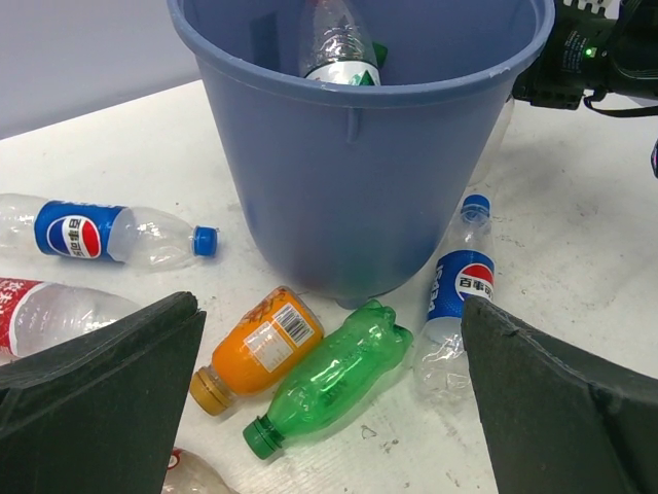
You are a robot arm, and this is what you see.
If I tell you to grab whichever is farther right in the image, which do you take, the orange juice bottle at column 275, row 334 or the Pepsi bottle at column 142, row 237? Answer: the orange juice bottle
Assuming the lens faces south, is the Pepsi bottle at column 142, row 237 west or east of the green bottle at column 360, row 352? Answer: east
